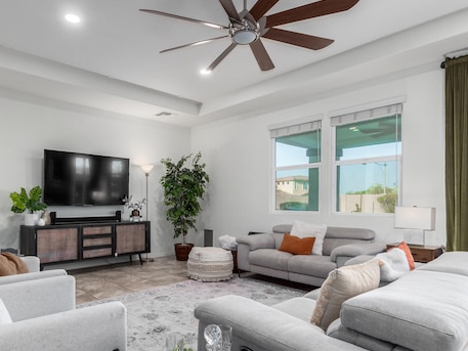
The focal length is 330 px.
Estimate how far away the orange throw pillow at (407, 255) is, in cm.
249.8
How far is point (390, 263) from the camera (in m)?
2.06
